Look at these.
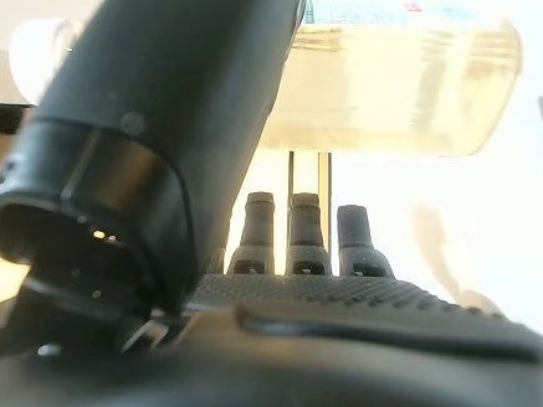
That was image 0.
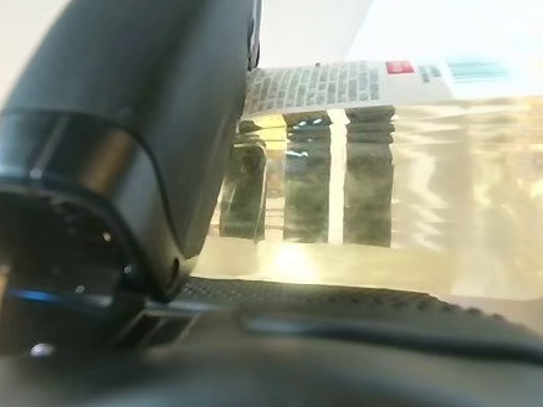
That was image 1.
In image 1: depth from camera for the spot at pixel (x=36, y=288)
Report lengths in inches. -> Approx. 2.2 inches
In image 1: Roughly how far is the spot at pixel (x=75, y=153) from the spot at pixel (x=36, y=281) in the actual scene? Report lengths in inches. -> Approx. 0.9 inches
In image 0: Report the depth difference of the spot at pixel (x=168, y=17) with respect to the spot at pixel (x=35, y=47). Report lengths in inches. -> Approx. -3.9 inches
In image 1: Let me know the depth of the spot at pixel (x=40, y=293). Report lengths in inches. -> Approx. 2.2 inches
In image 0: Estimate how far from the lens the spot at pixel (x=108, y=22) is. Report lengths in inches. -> Approx. 2.4 inches
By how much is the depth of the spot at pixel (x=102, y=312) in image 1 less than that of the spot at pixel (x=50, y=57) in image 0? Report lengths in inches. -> 4.1 inches
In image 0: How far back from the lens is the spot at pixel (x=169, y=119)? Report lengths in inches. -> Approx. 2.2 inches
